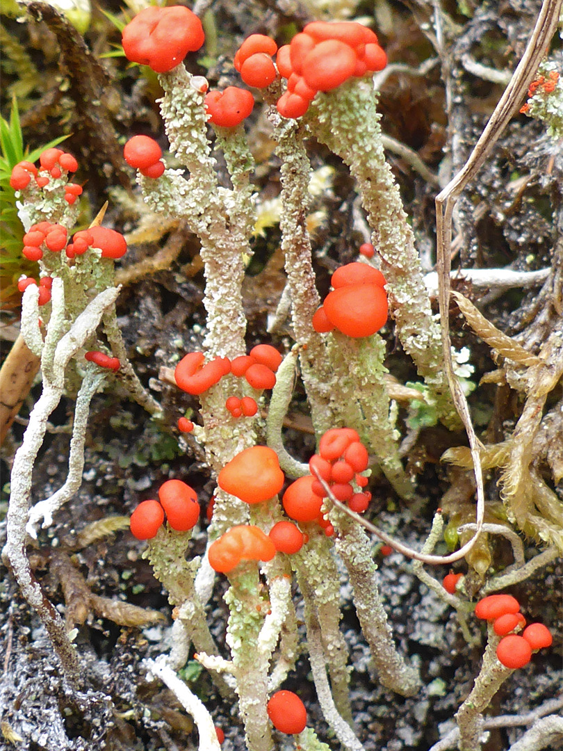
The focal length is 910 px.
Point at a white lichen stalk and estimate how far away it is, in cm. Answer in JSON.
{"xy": [33, 441], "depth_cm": 4.0}
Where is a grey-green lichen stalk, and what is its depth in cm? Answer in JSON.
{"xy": [388, 224], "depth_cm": 4.1}
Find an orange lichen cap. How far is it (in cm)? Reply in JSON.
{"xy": [240, 547], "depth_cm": 3.5}
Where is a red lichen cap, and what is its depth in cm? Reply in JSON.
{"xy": [162, 37], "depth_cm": 3.6}
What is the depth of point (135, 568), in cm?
4.9
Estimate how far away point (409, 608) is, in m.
0.048
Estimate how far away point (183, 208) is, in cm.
4.1
